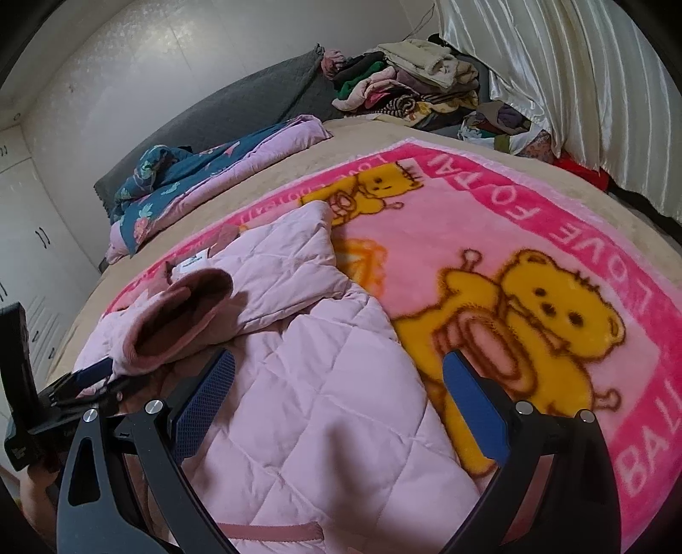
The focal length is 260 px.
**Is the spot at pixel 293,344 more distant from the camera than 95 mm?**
yes

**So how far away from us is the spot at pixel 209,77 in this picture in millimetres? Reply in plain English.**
I'd estimate 1371 mm.

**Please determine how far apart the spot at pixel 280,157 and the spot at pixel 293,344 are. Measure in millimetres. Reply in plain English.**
Roughly 1047 mm in a straight line.

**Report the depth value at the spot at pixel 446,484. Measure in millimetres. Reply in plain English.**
Around 99 mm.

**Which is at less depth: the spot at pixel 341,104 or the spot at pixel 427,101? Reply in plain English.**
The spot at pixel 427,101 is in front.

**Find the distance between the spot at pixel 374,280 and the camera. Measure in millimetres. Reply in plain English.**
Estimated at 277 mm.

